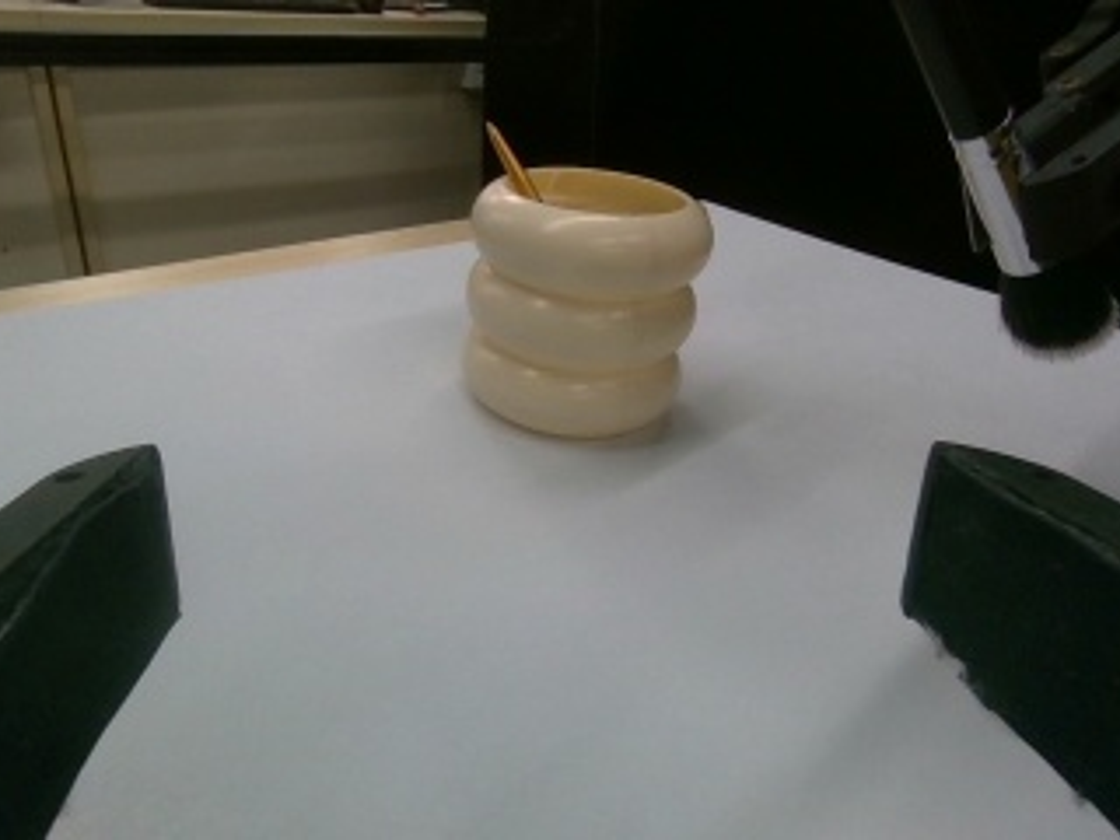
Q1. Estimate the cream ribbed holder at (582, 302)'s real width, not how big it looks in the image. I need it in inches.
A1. 3.8 in

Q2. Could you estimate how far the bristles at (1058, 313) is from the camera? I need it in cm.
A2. 19.3 cm

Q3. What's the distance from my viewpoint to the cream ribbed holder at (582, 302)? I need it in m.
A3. 0.305 m

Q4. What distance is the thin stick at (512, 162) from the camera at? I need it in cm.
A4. 33.1 cm

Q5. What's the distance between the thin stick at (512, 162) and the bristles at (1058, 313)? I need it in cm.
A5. 20.8 cm

